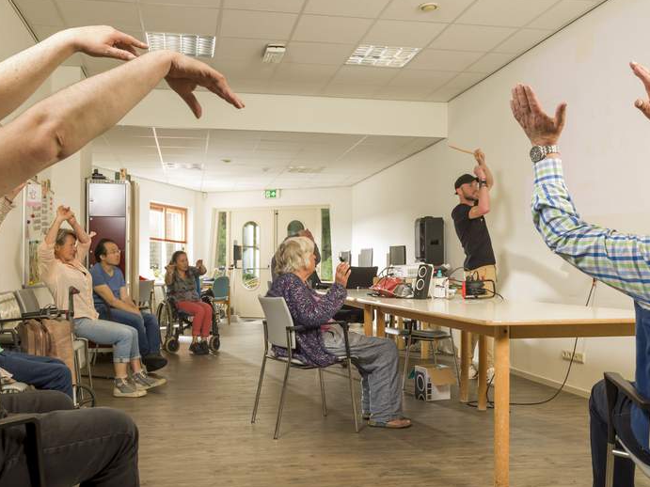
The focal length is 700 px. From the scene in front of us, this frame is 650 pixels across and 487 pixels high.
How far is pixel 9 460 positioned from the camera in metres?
1.36

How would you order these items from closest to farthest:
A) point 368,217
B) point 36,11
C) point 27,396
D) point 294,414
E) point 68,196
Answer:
point 27,396 < point 294,414 < point 36,11 < point 68,196 < point 368,217

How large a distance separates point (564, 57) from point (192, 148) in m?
5.61

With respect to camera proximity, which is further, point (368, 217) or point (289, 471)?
point (368, 217)

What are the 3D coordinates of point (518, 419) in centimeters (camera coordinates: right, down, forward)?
(122, 111, 423)

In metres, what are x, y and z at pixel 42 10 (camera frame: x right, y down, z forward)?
(-2.10, -1.73, 5.62)

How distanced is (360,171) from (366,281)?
4.05m

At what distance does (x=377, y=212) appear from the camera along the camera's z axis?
11647 millimetres

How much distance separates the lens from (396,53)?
650 cm

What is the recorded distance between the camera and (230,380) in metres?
5.97

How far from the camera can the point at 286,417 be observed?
4.35m

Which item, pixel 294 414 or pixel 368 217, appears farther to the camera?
pixel 368 217

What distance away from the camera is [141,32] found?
6.02 m

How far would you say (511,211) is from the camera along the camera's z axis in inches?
253

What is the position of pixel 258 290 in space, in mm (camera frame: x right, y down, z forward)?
(-1396, 1031, 15004)

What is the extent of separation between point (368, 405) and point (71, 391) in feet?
5.43

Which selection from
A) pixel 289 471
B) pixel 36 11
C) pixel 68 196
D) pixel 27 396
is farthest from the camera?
pixel 68 196

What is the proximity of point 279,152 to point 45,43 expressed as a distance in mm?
8271

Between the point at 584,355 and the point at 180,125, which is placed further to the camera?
the point at 180,125

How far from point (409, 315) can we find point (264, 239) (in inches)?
441

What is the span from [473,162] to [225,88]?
241 inches

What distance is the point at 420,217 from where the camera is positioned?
29.5 feet

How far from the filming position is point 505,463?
2652mm
